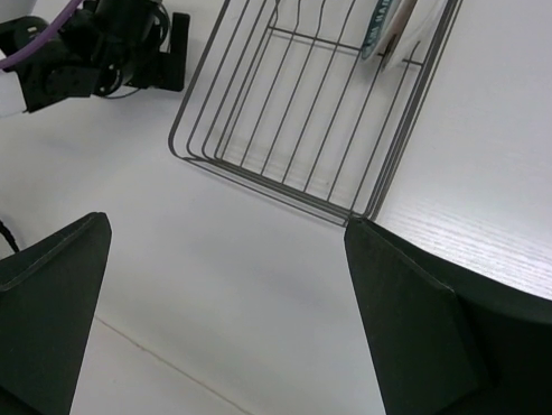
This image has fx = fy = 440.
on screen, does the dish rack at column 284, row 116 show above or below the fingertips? Above
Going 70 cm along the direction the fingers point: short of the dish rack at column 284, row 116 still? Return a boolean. False
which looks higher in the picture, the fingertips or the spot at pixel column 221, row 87 The spot at pixel column 221, row 87
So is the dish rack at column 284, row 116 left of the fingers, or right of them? Right
